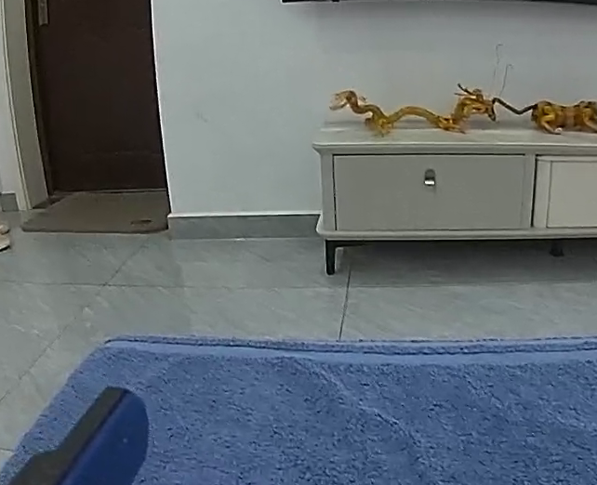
The camera is separated from the low TV cabinet at pixel x=577, y=186 by 154 centimetres.
The camera is separated from pixel x=298, y=192 by 197 centimetres.
The camera is separated from pixel x=540, y=420 by 39 centimetres.
